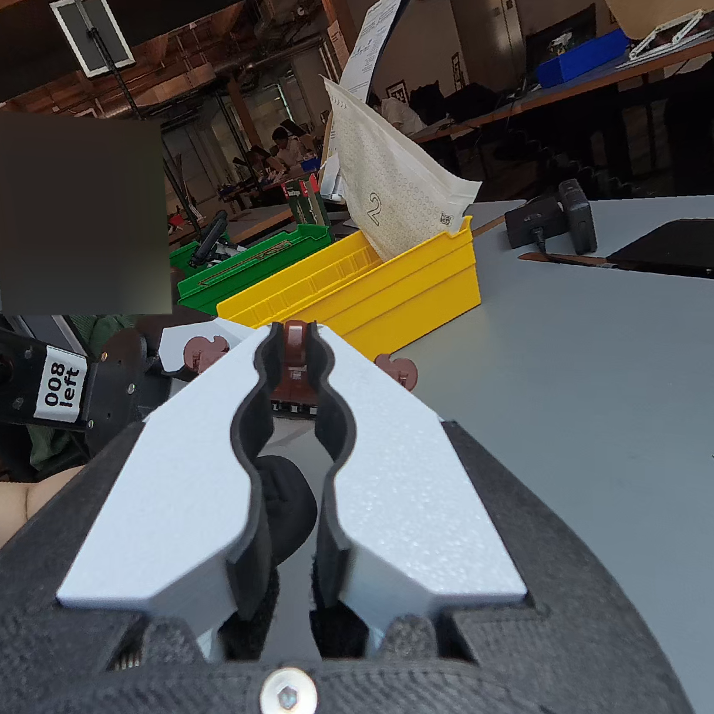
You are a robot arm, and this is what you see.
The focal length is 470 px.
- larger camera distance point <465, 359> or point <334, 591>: point <465, 359>
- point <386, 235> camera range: 60.7 cm
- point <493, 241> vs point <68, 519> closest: point <68, 519>
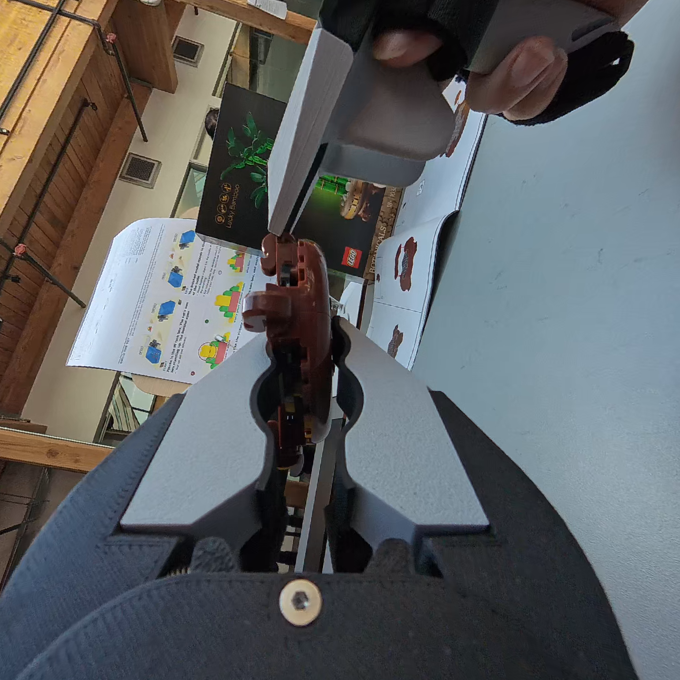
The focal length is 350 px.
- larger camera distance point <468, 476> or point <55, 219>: point <55, 219>
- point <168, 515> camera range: 6.1 cm
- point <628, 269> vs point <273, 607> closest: point <273, 607>
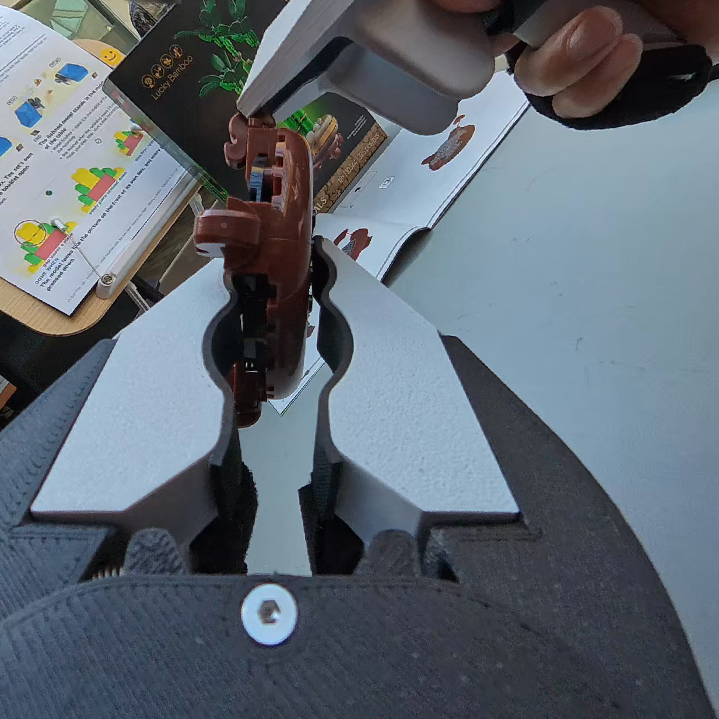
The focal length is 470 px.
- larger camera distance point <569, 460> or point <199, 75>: point <199, 75>
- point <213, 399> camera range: 8.0 cm
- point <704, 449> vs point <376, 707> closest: point <376, 707>
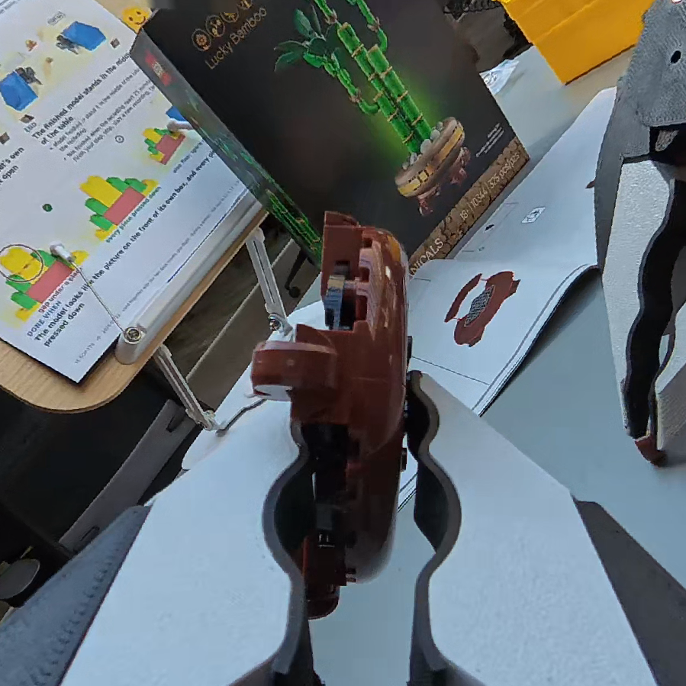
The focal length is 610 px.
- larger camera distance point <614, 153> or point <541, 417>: point <541, 417>
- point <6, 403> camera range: 115.0 cm
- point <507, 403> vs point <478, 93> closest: point <507, 403>
